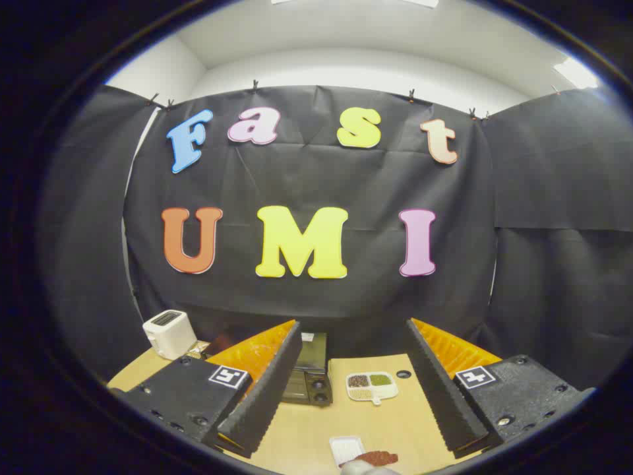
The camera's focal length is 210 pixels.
camera-to-divided dish at column 371, row 386 distance (cm) = 48.8
point column 305, row 168 depth value (cm) = 81.1
point column 266, row 131 z-depth (cm) = 79.5
point column 385, row 367 distance to camera (cm) = 60.7
